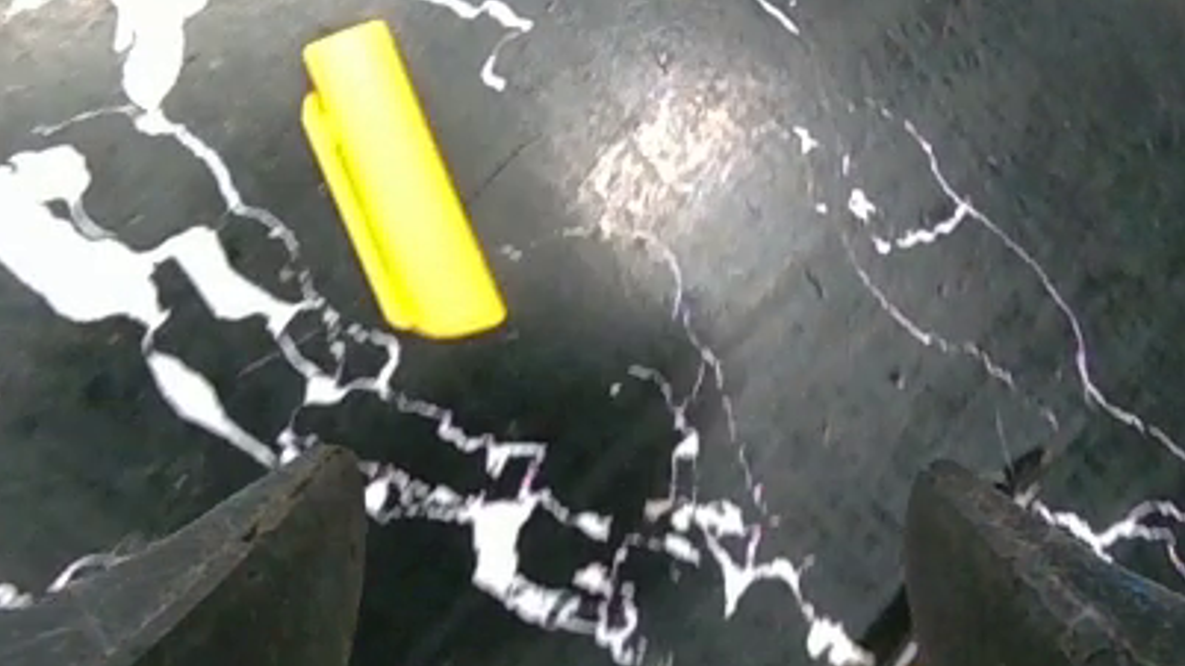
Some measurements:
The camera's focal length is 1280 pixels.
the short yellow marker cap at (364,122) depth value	16 centimeters
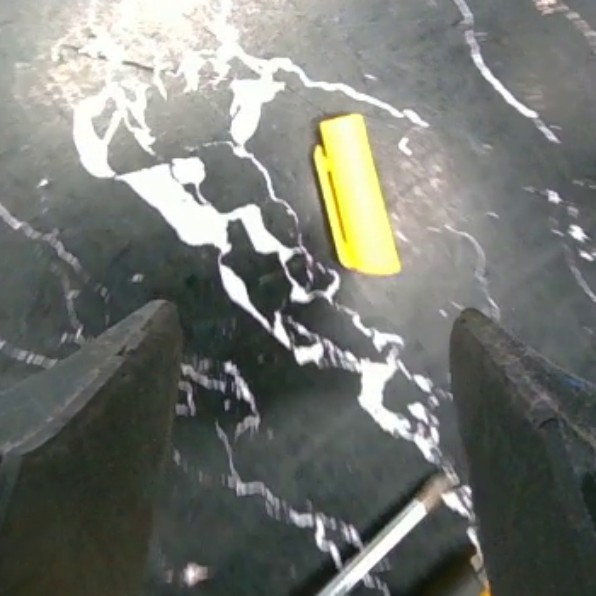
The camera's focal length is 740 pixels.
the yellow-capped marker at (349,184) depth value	19 centimeters
